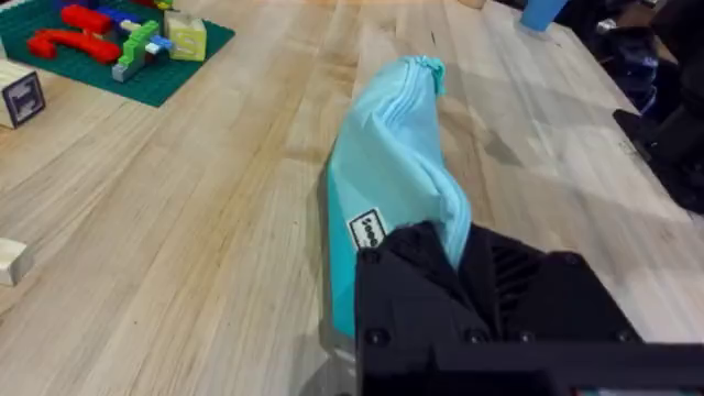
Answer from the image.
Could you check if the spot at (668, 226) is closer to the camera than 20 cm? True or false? False.
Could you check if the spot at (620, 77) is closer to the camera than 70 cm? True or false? False.
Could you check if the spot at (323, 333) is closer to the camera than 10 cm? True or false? False.
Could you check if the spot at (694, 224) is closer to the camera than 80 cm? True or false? True.
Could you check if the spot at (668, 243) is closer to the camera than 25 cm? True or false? False.
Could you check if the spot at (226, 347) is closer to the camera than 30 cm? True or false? True.
